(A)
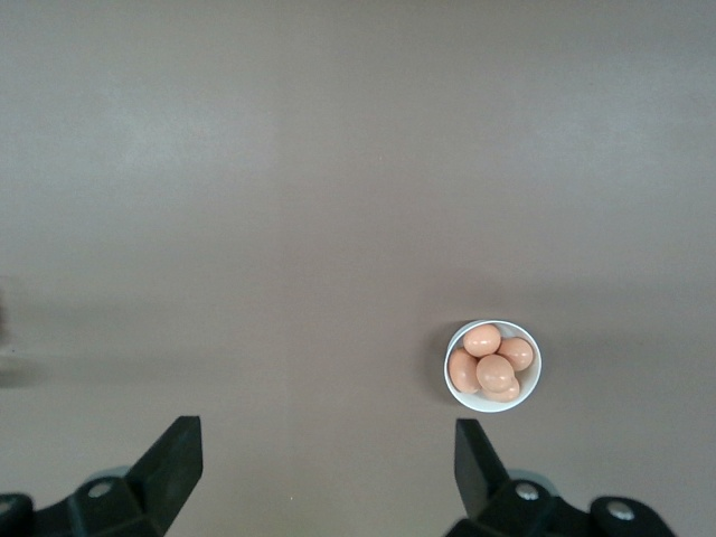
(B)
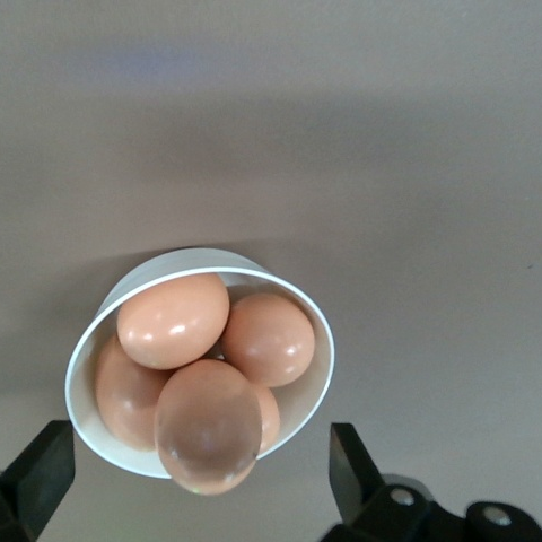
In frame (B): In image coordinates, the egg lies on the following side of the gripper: left.
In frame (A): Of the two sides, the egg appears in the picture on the right.
